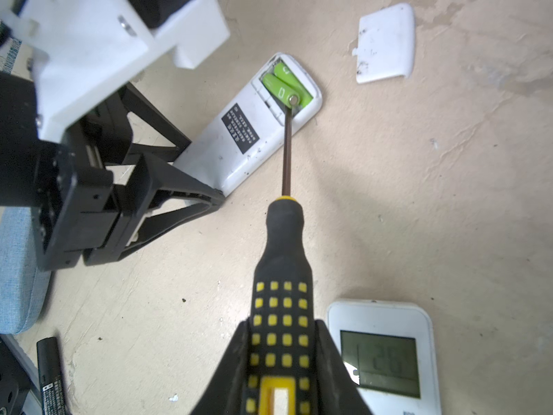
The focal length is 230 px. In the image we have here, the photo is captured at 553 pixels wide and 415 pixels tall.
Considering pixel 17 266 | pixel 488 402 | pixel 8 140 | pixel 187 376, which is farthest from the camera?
pixel 17 266

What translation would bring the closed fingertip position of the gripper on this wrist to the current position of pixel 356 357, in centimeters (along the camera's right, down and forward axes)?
(4.4, 2.8, 3.4)

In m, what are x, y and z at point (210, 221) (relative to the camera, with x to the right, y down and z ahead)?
(-0.055, 0.011, 0.198)

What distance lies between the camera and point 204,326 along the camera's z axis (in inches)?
7.37

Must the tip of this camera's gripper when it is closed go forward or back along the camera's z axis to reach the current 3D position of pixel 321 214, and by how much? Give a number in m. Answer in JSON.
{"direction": "forward", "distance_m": 0.067}

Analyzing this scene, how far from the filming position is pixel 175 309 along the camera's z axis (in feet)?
0.658

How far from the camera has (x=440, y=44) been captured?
0.147 m

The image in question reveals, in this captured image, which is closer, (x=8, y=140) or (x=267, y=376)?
(x=267, y=376)

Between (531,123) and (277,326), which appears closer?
(277,326)

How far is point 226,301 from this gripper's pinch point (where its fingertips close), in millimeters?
97

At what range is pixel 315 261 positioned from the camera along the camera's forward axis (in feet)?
0.525

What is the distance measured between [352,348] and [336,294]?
30 mm

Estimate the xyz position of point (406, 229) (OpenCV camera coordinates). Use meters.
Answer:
(0.079, 0.013, 0.141)

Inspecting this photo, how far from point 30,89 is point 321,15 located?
0.188 metres

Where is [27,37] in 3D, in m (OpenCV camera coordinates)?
(-0.090, -0.058, 0.086)

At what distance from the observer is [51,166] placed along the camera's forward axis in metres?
0.106

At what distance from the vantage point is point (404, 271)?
0.454ft

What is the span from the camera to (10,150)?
0.095m

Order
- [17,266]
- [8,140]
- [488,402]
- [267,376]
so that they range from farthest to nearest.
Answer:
[17,266] → [488,402] → [8,140] → [267,376]

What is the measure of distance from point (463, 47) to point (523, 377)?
0.173m

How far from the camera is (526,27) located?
5.14 inches

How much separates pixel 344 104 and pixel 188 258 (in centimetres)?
17.0

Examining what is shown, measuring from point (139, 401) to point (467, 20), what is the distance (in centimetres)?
35.9

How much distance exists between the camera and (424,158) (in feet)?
0.466

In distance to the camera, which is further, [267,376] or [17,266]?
[17,266]

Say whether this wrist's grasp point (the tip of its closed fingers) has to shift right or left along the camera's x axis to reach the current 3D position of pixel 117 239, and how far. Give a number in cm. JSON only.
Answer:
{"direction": "left", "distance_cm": 8.3}

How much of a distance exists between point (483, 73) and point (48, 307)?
1.445ft
